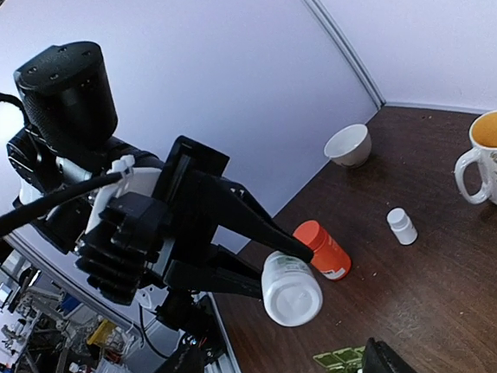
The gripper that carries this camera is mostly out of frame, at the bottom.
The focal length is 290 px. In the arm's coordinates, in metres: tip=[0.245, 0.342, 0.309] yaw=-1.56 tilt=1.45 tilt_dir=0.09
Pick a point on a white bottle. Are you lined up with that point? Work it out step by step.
White bottle: at (292, 291)
Where the gripper would land, going straight down: below the picture
Gap right in the picture ≈ -0.006 m
Gap up in the picture ≈ 0.046 m
Picture right, in the arm's axes = (cos(yaw), sin(yaw)) = (cos(-1.56), sin(-1.56)) = (0.011, -1.000)
Picture up, in the arm's axes = (-sin(yaw), cos(yaw)) = (1.000, 0.011)
Move = gap right × picture right + gap up × picture up = -0.006 × (0.011, -1.000) + 0.046 × (1.000, 0.011) = (0.046, 0.007) m
Goal = tip + move = (0.245, 0.342) + (0.046, 0.007) = (0.291, 0.349) m
Distance to move = √(0.046² + 0.007²) = 0.047 m
Lined up (within 0.02 m)? 0.047 ≥ 0.02, so no
